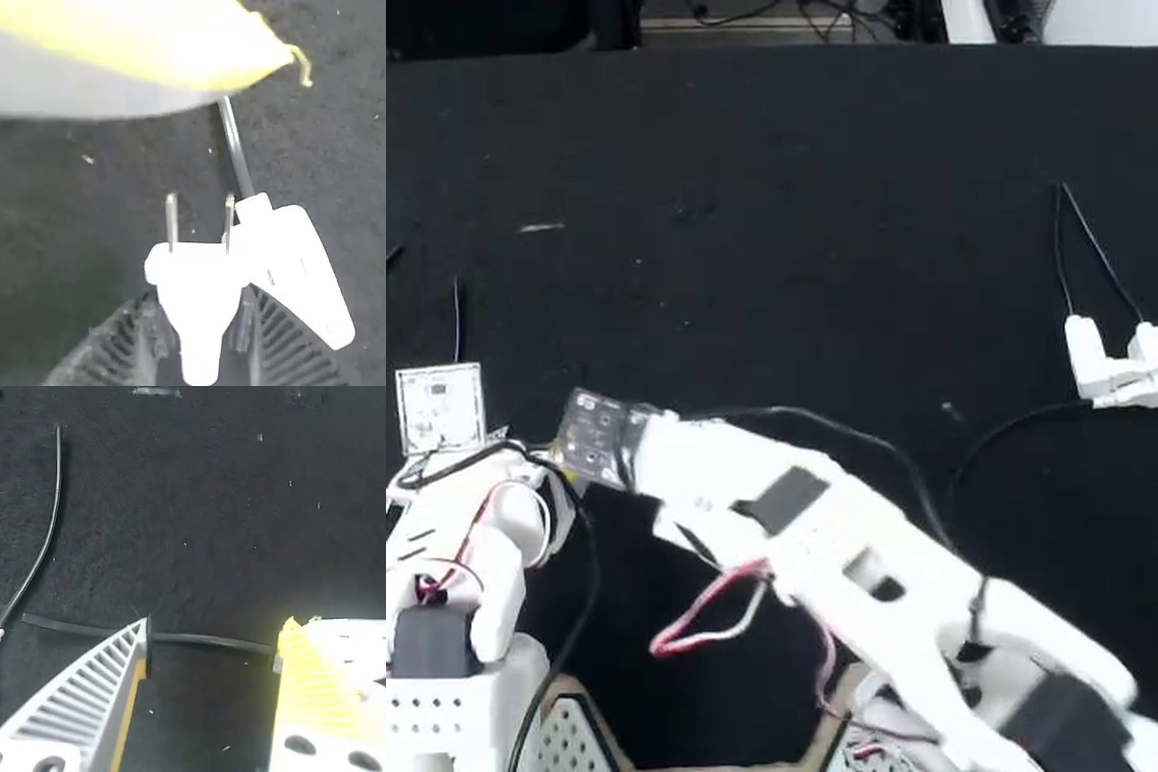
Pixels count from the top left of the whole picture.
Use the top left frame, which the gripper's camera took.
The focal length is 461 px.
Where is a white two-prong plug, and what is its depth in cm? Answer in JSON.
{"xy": [190, 290], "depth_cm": 12.3}
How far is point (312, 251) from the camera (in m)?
0.15
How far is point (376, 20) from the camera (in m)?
0.18
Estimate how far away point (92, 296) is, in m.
0.15
